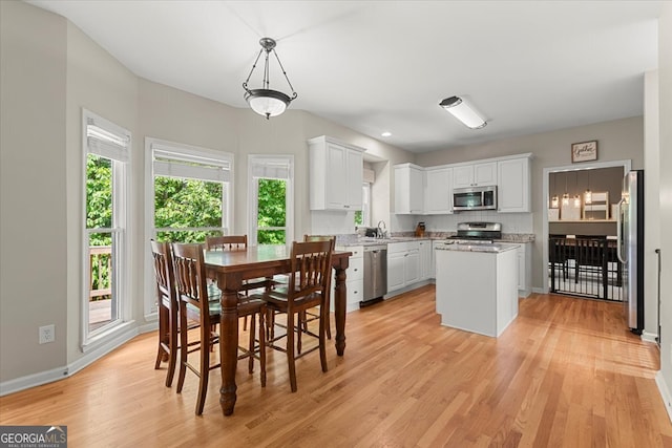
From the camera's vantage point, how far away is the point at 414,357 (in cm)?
274

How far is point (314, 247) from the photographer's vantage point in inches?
90.5

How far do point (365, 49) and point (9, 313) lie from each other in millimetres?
3348

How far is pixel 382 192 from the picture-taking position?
597cm

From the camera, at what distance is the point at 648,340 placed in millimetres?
3070

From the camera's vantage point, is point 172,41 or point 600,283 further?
point 600,283

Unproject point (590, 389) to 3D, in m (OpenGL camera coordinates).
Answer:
(1.78, -1.16, -2.21)

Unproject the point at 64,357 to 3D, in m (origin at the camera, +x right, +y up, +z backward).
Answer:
(-2.05, -1.01, -2.38)

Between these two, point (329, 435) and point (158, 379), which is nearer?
point (329, 435)

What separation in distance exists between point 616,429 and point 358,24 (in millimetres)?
3114

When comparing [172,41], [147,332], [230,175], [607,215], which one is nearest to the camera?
[172,41]

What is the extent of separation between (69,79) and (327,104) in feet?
8.43

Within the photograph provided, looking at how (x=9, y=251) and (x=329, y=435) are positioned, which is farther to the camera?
(x=9, y=251)

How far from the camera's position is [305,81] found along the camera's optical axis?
11.1ft

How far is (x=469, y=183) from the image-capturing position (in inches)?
223

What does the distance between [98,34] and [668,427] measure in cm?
475

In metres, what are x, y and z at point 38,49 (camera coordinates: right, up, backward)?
(-2.13, 1.25, -2.26)

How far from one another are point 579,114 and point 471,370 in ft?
13.1

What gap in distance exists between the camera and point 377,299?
4727 millimetres

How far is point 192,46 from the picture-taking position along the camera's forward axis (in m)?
2.71

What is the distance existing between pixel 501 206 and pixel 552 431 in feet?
13.8

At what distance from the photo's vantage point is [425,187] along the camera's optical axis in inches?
248

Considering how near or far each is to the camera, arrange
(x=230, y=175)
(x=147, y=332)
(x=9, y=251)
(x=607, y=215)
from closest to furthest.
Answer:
(x=9, y=251)
(x=147, y=332)
(x=230, y=175)
(x=607, y=215)
